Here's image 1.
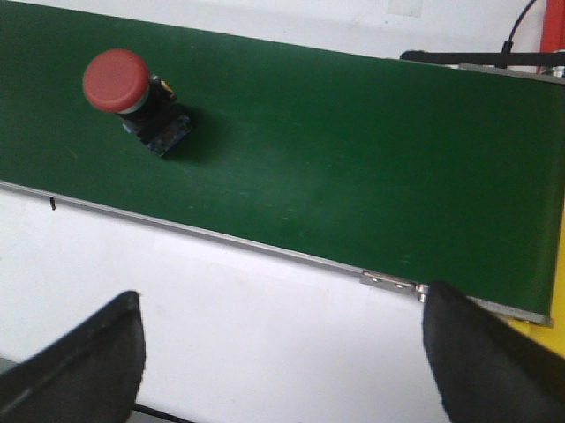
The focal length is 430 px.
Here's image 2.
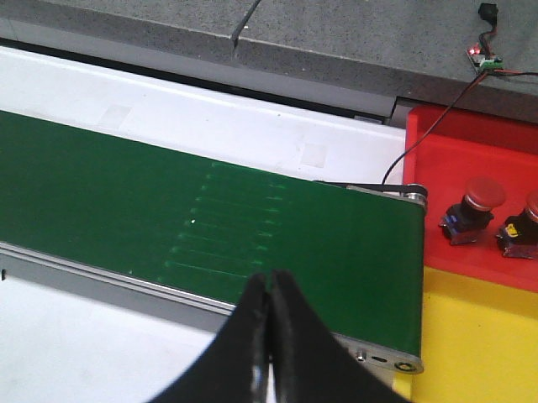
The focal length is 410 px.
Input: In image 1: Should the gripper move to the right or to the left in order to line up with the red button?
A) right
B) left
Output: B
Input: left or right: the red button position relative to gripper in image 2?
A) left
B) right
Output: B
